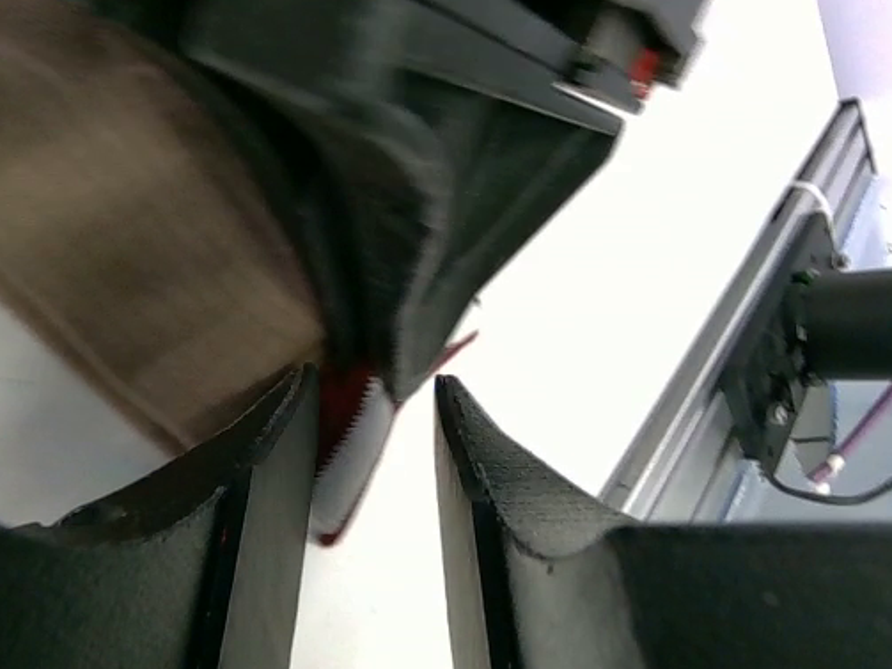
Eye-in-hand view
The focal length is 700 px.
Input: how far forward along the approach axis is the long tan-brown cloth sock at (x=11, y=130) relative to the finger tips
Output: 1 inch from the fingertips.
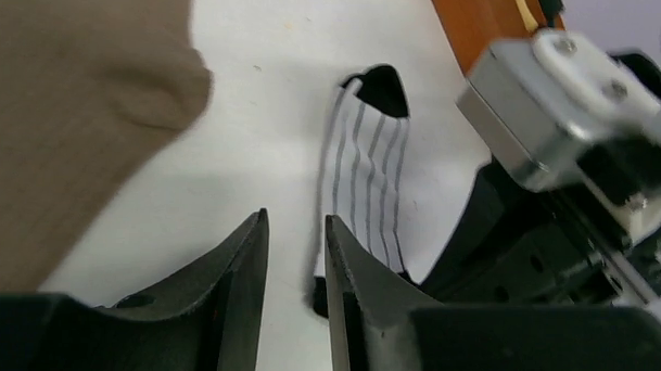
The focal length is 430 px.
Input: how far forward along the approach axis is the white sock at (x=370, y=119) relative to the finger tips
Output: 6 inches from the fingertips.
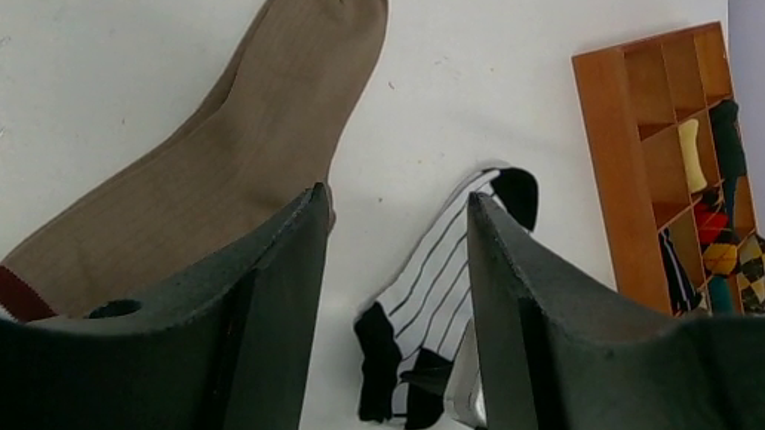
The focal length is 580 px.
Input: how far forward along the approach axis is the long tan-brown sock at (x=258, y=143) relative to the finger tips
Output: 4 inches from the fingertips.
